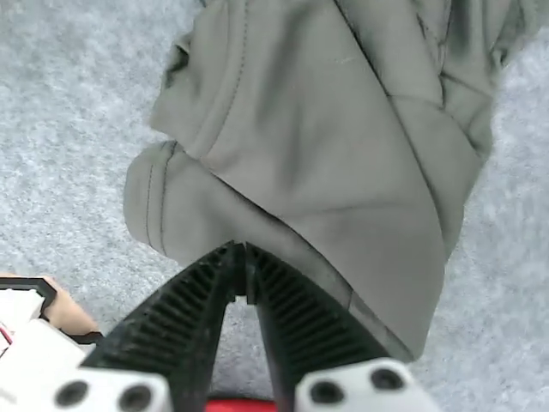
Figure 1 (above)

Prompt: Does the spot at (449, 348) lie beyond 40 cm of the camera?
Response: no

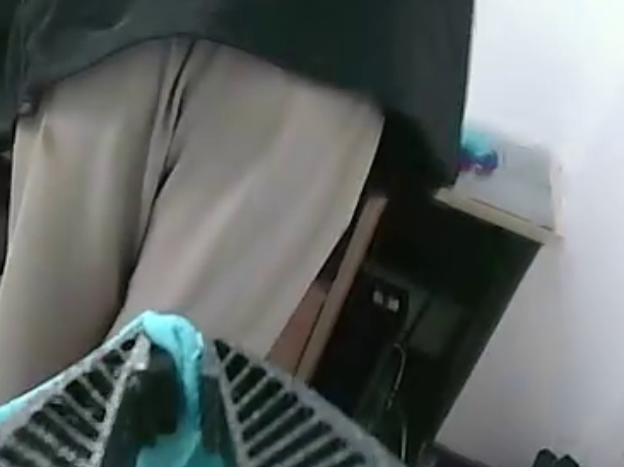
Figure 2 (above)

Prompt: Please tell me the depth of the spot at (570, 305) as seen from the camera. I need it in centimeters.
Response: approximately 126.1 cm

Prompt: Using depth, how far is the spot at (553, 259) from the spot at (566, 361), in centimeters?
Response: approximately 16.3 cm

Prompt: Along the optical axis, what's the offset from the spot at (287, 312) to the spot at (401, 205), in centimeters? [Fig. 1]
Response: approximately 7.3 cm

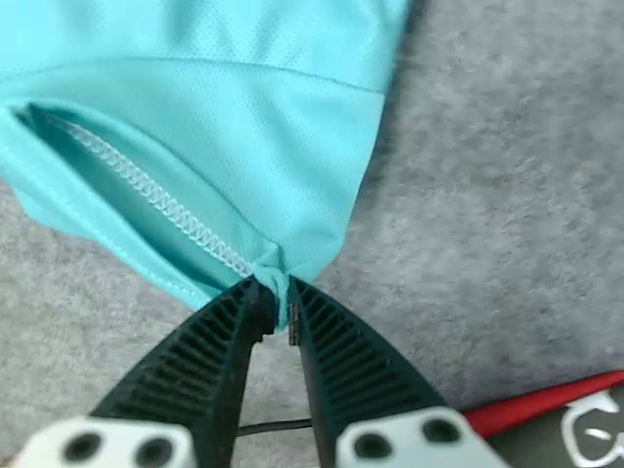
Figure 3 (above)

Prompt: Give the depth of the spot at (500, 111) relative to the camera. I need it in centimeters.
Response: approximately 15.8 cm

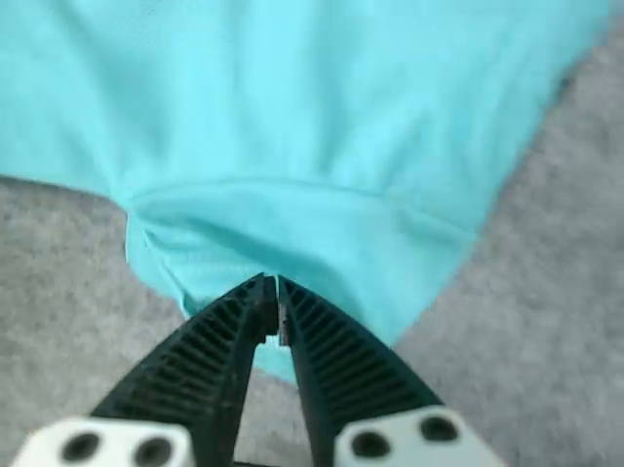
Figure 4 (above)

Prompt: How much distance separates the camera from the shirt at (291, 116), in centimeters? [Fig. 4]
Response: approximately 17.0 cm

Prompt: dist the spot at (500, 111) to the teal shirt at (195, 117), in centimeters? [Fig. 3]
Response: approximately 10.8 cm

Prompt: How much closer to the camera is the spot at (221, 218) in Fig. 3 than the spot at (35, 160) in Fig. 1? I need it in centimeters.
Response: 4.0 cm

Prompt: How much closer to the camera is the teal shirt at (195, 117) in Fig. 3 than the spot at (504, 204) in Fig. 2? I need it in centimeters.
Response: 90.8 cm

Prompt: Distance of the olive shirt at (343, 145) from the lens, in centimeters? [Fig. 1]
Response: approximately 16.7 cm

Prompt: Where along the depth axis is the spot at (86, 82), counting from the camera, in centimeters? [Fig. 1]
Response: approximately 18.7 cm

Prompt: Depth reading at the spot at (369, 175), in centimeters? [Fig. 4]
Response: approximately 17.9 cm

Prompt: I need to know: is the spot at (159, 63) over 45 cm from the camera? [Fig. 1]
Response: no

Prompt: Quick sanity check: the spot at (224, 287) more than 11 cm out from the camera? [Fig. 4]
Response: yes

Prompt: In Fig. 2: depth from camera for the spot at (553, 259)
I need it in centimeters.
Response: approximately 127.2 cm

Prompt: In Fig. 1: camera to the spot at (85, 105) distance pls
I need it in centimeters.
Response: approximately 19.2 cm

